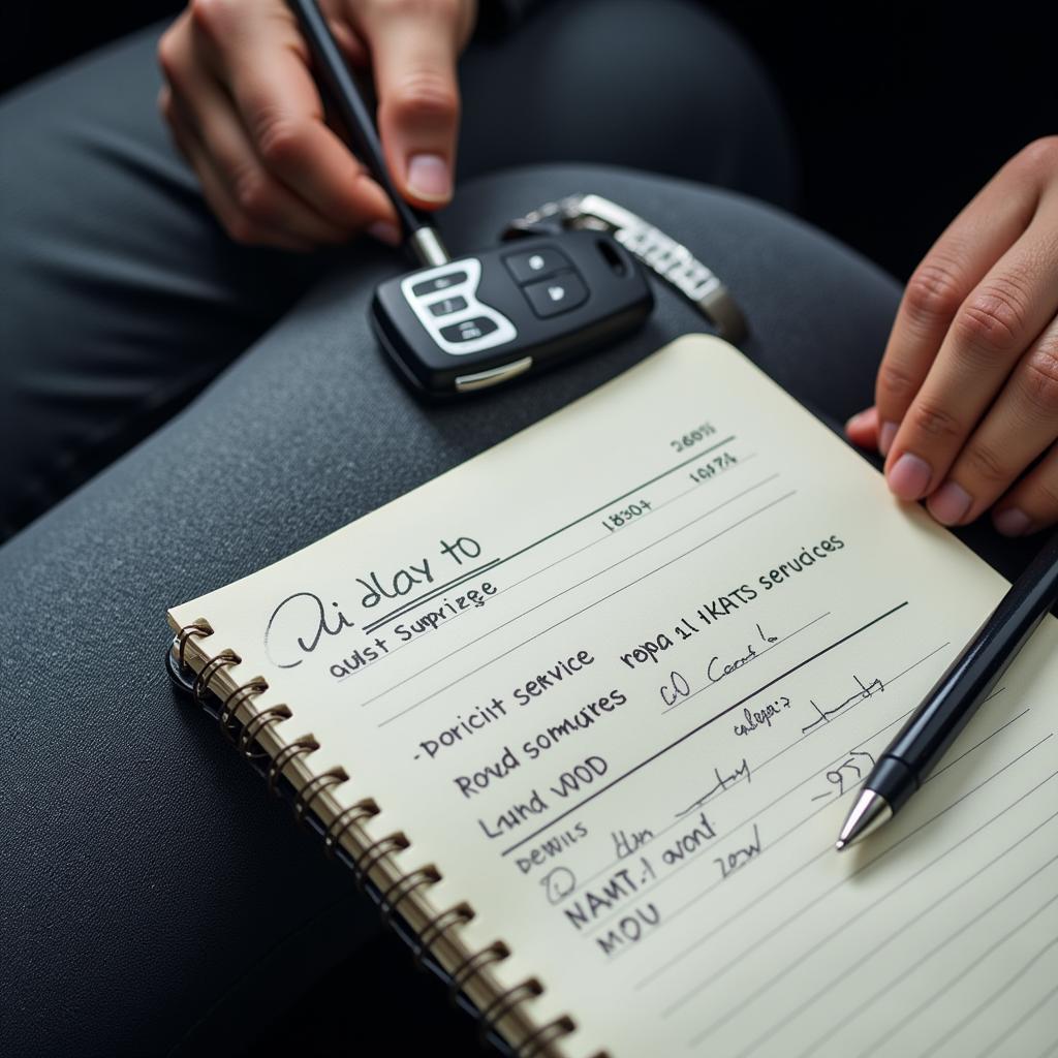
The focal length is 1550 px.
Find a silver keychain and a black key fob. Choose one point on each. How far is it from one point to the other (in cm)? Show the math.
Silver keychain: pixel (647, 252), depth ≈ 41.6 cm
Black key fob: pixel (509, 311), depth ≈ 38.9 cm
Gap across the image ≈ 4.1 cm
Depth gap = 41.6 - 38.9 = 2.7 cm
Total distance = sqrt(gap across the image^2 + depth gap^2) = sqrt(4.1^2 + 2.7^2) = 4.9 cm
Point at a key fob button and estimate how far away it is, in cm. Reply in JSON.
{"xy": [535, 263], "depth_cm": 39.9}
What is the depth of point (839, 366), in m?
0.418
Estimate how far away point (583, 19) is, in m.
0.516
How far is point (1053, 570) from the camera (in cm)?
35.5
